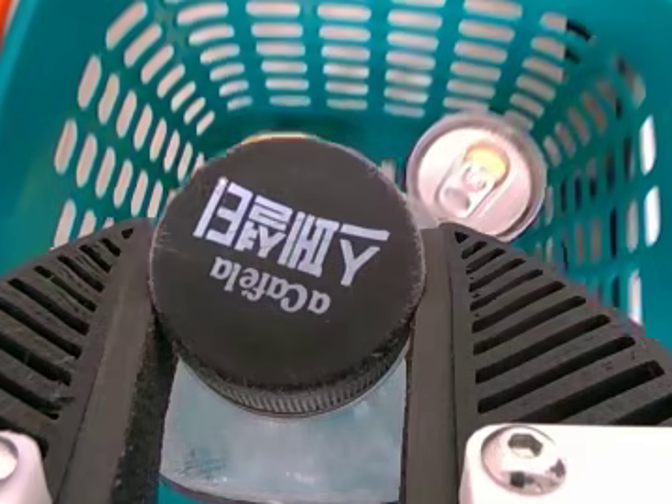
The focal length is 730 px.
The span of the black disc at (285, 257) from edge to edge is 4.0 cm.
From the viewpoint of this photo, the black disc at (285, 257) is 10.4 cm away.
